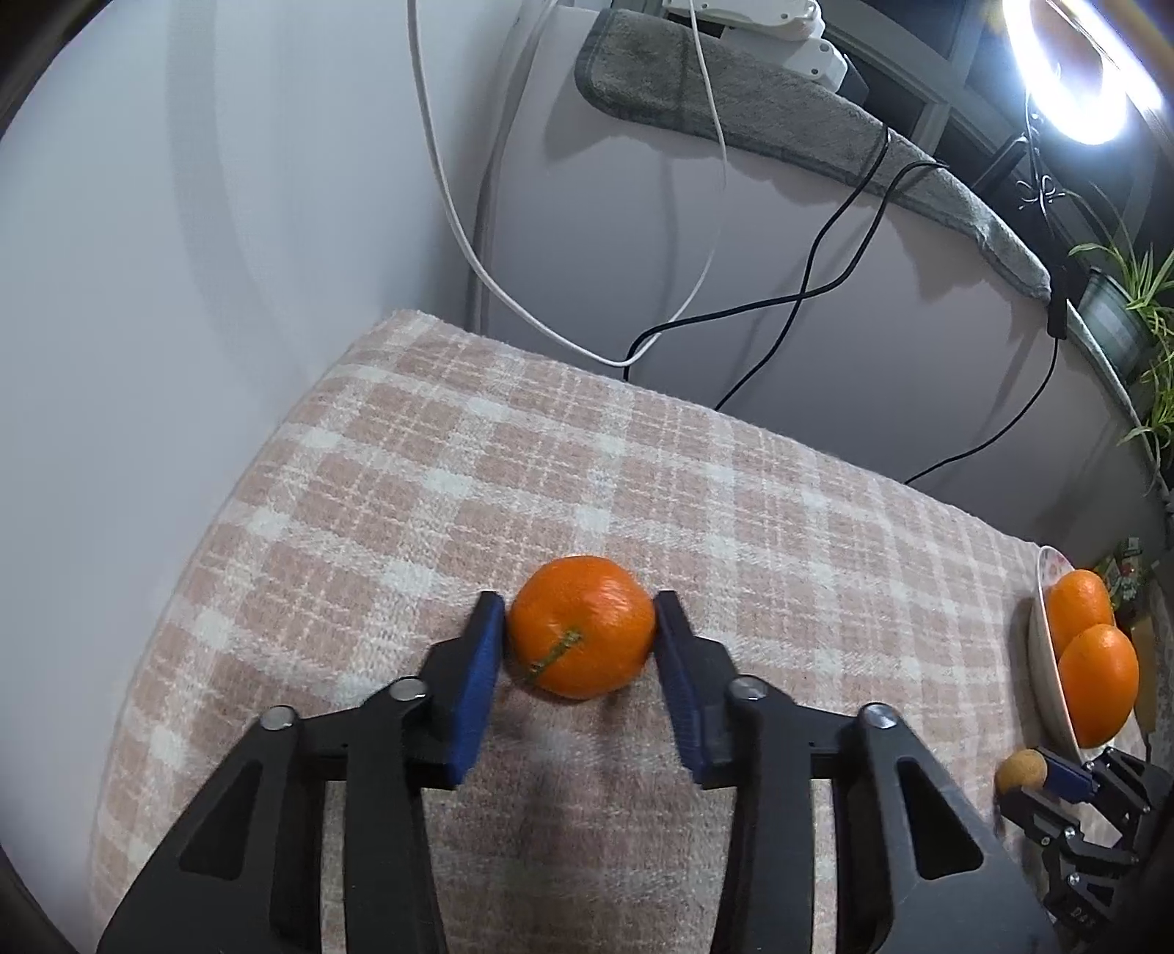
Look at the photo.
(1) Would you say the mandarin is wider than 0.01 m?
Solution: yes
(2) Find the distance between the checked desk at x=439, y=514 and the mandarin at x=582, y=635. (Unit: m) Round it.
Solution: 0.07 m
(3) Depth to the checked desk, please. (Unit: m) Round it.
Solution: 0.14 m
